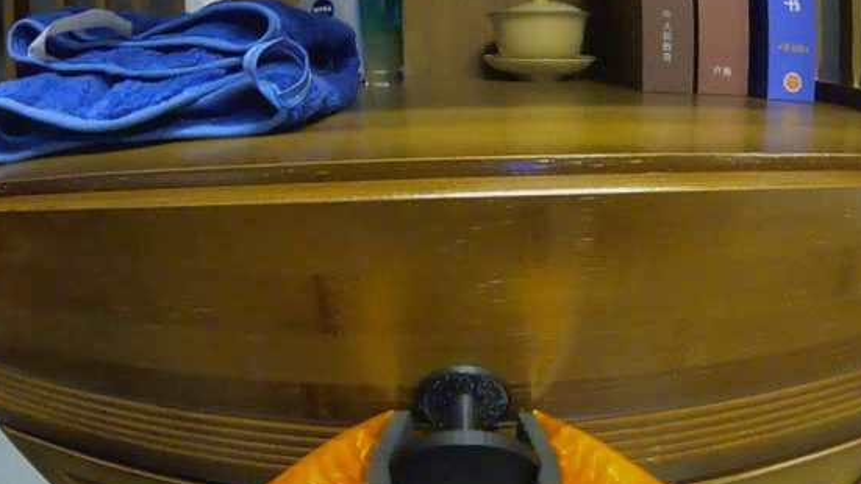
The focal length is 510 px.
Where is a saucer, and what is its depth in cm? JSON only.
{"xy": [528, 66], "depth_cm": 35.9}
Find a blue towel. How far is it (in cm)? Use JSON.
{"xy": [99, 94], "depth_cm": 16.9}
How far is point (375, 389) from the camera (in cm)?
14.2
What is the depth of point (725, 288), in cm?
13.2
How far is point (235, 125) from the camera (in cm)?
17.9
